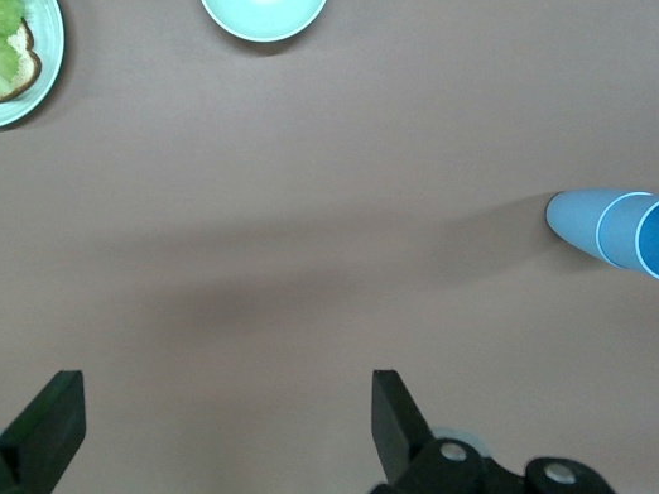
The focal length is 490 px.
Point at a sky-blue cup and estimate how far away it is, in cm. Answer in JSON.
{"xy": [575, 215], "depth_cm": 51.7}
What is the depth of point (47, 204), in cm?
55.1
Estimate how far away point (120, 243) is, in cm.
56.0
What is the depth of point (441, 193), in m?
0.564
